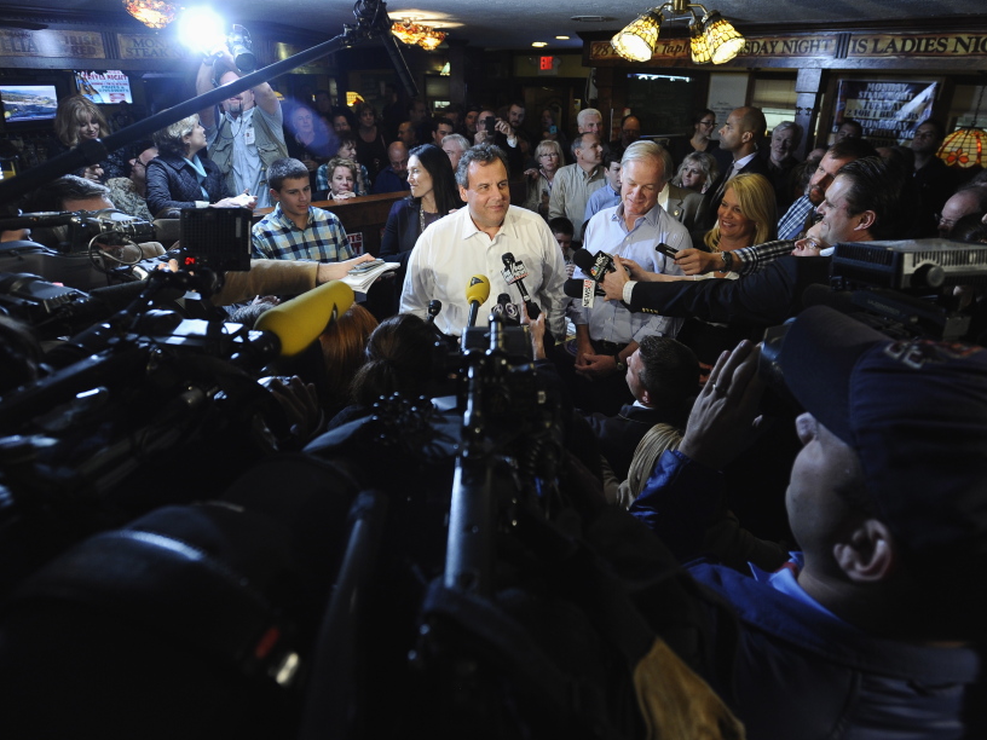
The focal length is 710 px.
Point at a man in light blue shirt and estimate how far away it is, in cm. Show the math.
Location: (639, 247)
Opposite edges: (598, 409), (653, 143)
Apparent size = √((653 − 598)² + (409 − 143)²) = 272 px
True size ≈ 94.3 cm
Distance from the camera = focal length × true size / apparent size = 710 × 94.3 / 272 = 246.2 cm
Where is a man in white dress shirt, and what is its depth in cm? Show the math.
Location: (484, 250)
Opposite edges: (457, 335), (501, 151)
Apparent size = √((501 − 457)² + (335 − 151)²) = 189 px
True size ≈ 61.0 cm
Distance from the camera = focal length × true size / apparent size = 710 × 61.0 / 189 = 229.2 cm
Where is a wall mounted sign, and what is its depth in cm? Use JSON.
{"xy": [948, 44], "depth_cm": 459.4}
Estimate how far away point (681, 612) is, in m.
0.821
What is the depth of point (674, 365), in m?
1.692
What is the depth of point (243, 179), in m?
4.482
